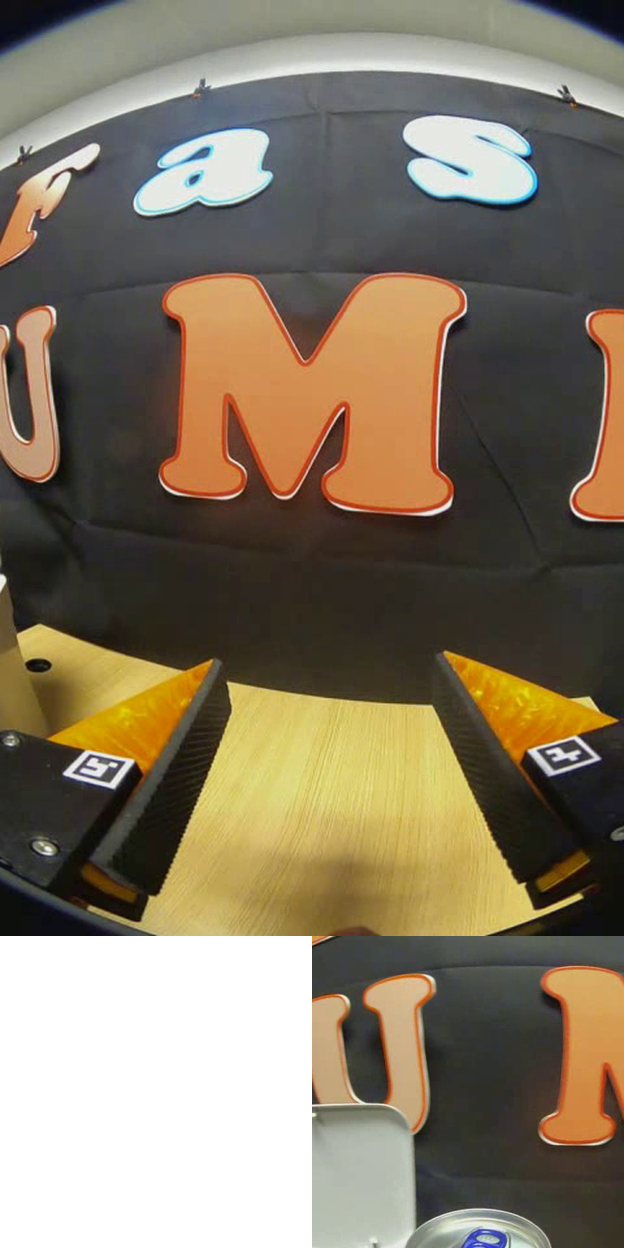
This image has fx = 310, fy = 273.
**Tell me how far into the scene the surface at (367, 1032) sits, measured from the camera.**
approx. 521 mm

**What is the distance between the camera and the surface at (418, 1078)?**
approx. 491 mm

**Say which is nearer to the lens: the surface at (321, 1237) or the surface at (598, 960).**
the surface at (321, 1237)

